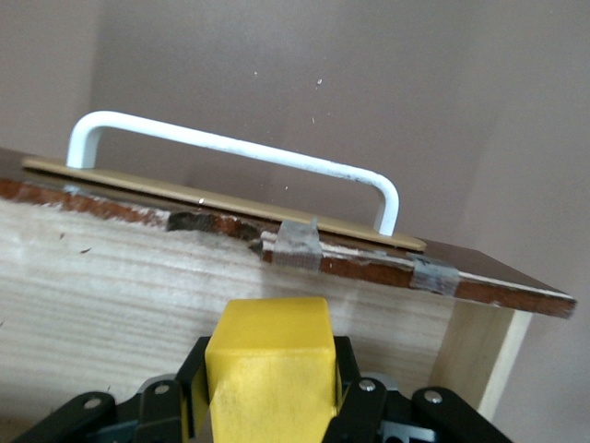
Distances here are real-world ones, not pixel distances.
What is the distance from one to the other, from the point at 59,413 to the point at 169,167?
9.66 inches

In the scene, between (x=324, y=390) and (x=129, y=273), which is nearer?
(x=324, y=390)

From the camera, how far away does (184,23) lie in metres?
0.291

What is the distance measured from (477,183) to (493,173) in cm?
1.7

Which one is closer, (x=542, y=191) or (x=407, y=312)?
(x=407, y=312)

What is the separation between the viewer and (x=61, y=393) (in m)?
0.227

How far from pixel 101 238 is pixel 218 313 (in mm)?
82

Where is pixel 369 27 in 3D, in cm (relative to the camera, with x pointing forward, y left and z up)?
(29.8, -6.0, 16.4)

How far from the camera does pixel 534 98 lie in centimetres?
31.8

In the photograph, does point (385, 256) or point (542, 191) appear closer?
point (385, 256)

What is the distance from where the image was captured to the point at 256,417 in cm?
13.7

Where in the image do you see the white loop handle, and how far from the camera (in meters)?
[239, 152], 0.173 meters

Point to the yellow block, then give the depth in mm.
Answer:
[269, 368], 134 mm

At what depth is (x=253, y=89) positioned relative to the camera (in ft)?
1.003

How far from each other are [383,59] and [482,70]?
89 millimetres

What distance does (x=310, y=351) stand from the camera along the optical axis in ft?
0.438

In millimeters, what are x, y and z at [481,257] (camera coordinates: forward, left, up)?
(211, -110, -21)

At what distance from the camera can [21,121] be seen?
30.3 cm

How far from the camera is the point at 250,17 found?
0.292 m
